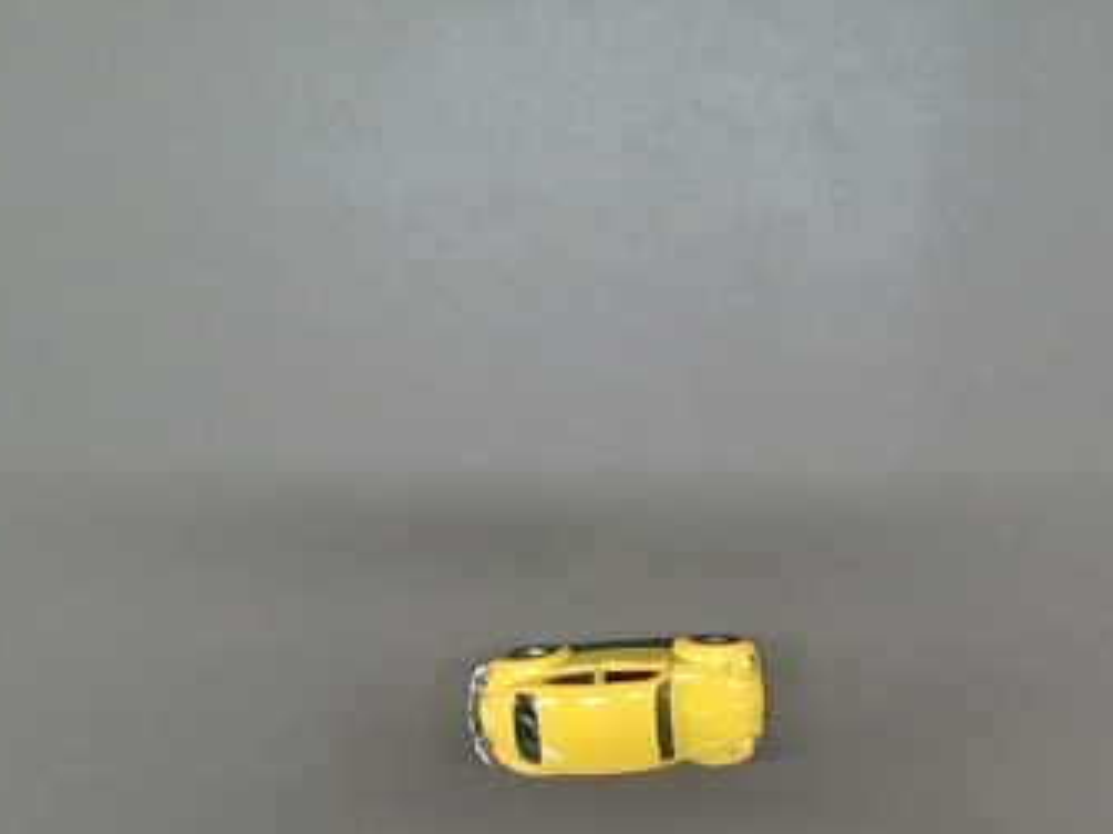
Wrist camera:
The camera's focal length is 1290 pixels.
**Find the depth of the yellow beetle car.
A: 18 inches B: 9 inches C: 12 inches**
A

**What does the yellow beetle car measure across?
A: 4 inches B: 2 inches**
B

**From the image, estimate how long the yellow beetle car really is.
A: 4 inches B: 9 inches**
A

